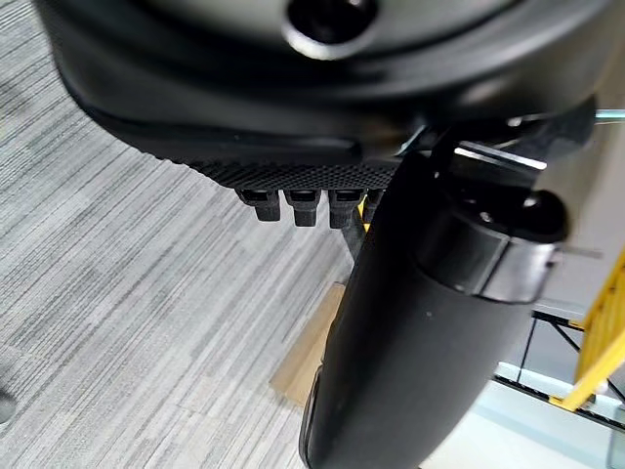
**Question:** Please compare point (x=294, y=353) and point (x=59, y=293) and say which is nearer to the camera.
A. point (x=294, y=353)
B. point (x=59, y=293)
**Answer:** B.

**Question:** Need depth of point (x=278, y=391) from the camera.
A. 23.7 in
B. 45.5 in
**Answer:** B.

**Question:** how far is it point (x=209, y=372) to point (x=208, y=302)
A. 4.6 in
B. 2.4 in
C. 8.8 in
D. 16.8 in
**Answer:** C.

**Question:** Depth check: which is nearer the camera, point (x=117, y=396) or point (x=85, y=119)?
A. point (x=85, y=119)
B. point (x=117, y=396)
**Answer:** A.

**Question:** Estimate the real-world distance between point (x=117, y=396) and point (x=294, y=353).
A. 37.4 in
B. 21.9 in
**Answer:** B.

**Question:** Checking: how far is point (x=209, y=372) from my camera right now?
A. 34.0 in
B. 18.5 in
**Answer:** A.

**Question:** I'd like the distance from the camera to point (x=208, y=302).
A. 31.7 in
B. 9.2 in
C. 4.9 in
D. 17.0 in
**Answer:** A.

**Question:** Can you estimate how far point (x=85, y=119) is from point (x=59, y=293)?
A. 53.5 in
B. 12.6 in
C. 25.9 in
**Answer:** B.

